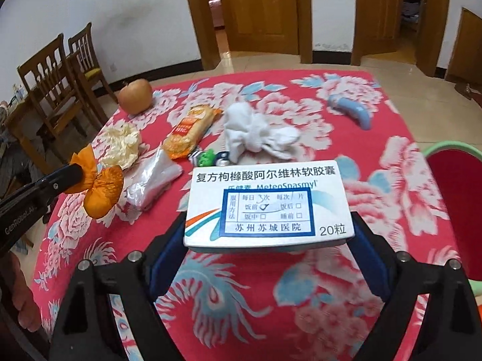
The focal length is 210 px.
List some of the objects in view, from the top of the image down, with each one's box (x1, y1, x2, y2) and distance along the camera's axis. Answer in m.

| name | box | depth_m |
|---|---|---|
| brown round fruit | [117, 79, 153, 115] | 0.300 |
| blue curved object | [328, 95, 371, 130] | 0.248 |
| white cloth | [224, 102, 300, 163] | 0.210 |
| orange snack package | [163, 105, 222, 159] | 0.236 |
| crumpled yellow paper | [99, 123, 141, 170] | 0.223 |
| clear plastic bag | [126, 146, 183, 211] | 0.187 |
| small green toy | [198, 149, 216, 167] | 0.209 |
| orange plastic object | [84, 165, 124, 219] | 0.148 |

